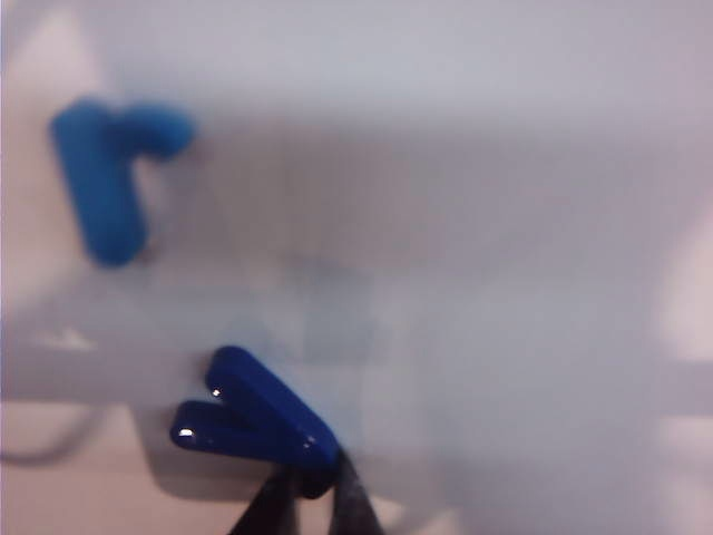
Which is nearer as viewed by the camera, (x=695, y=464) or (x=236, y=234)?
(x=236, y=234)

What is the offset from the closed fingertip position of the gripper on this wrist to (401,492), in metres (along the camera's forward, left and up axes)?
(0.009, -0.017, -0.010)

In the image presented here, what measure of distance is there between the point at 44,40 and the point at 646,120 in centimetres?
7.5

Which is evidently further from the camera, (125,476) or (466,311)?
(125,476)

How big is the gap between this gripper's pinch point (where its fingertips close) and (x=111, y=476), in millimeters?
44

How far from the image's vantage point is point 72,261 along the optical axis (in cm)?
7.8

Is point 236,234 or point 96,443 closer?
point 236,234

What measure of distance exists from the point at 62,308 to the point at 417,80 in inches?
2.59

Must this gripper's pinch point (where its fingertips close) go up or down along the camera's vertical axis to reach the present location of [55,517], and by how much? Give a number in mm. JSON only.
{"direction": "down", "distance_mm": 19}

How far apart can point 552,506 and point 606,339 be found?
4.5 cm

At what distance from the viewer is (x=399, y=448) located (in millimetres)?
98

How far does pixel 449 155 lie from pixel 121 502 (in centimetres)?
10.0

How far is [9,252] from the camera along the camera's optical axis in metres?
0.077

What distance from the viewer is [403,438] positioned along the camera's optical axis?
97 millimetres

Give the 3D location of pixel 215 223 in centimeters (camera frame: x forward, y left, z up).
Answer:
(7.4, 2.1, 0.6)

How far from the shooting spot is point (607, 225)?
0.072 metres

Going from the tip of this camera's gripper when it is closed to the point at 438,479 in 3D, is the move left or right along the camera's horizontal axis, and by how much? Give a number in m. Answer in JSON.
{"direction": "right", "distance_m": 0.024}

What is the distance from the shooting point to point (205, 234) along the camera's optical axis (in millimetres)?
75

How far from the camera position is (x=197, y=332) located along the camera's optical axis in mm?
84

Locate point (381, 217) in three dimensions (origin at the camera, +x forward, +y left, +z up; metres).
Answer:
(0.072, -0.003, 0.007)

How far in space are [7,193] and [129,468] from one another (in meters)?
0.060

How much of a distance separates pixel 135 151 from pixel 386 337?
4.6 centimetres

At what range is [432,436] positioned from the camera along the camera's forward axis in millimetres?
96

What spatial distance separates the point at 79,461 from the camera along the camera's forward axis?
103 mm

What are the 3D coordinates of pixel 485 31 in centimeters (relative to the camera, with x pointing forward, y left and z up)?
(6.0, -1.4, 2.7)
